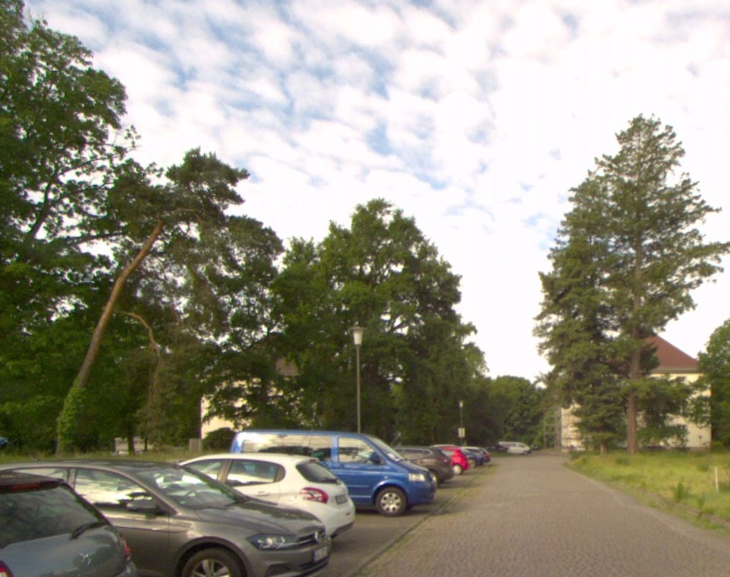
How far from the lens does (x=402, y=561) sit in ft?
29.4

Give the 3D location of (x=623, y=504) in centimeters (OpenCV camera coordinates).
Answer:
(714, 573, 1576)

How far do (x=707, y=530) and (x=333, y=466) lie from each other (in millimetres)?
8266

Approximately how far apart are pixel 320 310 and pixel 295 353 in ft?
16.7

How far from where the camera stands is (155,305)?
43985mm

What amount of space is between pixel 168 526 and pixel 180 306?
127ft

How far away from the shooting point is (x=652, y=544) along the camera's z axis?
8.97 meters

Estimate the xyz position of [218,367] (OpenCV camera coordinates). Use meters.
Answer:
(-10.25, 6.04, 50.27)

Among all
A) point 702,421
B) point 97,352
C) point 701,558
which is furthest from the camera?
point 702,421

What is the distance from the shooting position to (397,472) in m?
13.9

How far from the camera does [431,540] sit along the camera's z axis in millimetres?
10889

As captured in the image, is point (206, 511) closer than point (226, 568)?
No

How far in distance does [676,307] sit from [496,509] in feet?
131

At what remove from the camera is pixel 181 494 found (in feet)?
23.6

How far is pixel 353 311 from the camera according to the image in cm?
7229

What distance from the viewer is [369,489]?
45.7 feet

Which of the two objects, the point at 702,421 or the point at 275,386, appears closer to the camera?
the point at 275,386

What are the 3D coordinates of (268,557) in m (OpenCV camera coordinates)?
(-0.96, 2.64, 6.25)

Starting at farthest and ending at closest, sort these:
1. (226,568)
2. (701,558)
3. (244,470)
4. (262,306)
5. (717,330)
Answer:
(717,330) > (262,306) > (244,470) > (701,558) > (226,568)

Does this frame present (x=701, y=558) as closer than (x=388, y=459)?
Yes

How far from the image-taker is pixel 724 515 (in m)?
11.2

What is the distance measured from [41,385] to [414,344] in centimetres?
3335

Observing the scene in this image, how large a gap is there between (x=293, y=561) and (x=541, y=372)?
55004mm
